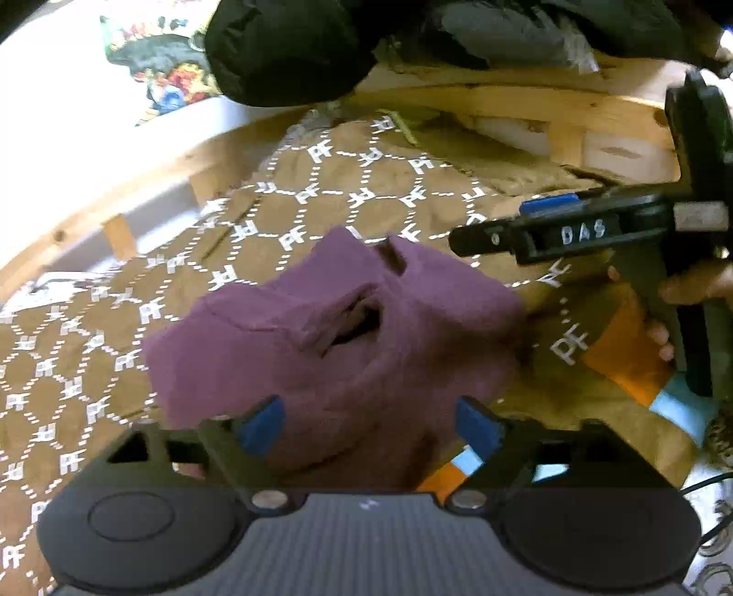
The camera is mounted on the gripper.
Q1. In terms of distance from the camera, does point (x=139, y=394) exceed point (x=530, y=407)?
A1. Yes.

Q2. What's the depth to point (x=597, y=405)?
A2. 19.1 cm.

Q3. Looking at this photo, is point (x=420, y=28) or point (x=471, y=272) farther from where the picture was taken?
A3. Point (x=420, y=28).

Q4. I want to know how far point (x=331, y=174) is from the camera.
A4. 44.8 cm.

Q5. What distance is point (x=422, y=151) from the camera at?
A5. 44.9 cm.

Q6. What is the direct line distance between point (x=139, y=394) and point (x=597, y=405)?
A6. 41.5 cm.

